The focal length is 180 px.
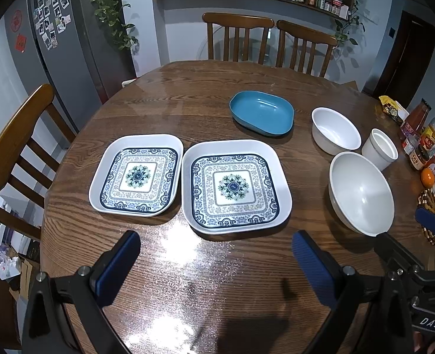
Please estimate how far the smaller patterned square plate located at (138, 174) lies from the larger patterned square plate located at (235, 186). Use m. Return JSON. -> {"answer_m": 0.149}
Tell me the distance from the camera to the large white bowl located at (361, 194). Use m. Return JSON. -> {"answer_m": 0.235}
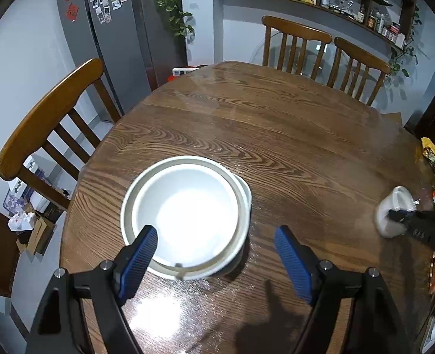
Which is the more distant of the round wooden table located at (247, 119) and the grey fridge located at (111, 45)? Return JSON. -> {"answer": "grey fridge"}
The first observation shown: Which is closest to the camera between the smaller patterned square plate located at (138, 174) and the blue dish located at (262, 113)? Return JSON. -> {"answer": "smaller patterned square plate"}
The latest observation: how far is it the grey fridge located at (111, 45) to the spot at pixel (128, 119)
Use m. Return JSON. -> {"answer_m": 0.929}
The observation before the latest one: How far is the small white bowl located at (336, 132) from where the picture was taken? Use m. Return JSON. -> {"answer_m": 0.318}
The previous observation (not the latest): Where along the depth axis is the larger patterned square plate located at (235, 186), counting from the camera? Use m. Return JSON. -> {"answer_m": 0.255}
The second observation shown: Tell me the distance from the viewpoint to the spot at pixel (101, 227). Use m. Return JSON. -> {"answer_m": 0.235}
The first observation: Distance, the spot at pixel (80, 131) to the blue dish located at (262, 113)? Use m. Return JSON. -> {"answer_m": 0.418}
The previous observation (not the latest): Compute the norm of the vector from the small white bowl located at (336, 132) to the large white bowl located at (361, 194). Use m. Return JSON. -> {"answer_m": 0.150}
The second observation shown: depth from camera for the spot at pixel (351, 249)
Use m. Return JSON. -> {"answer_m": 0.209}
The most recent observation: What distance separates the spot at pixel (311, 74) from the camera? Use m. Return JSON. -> {"answer_m": 0.907}
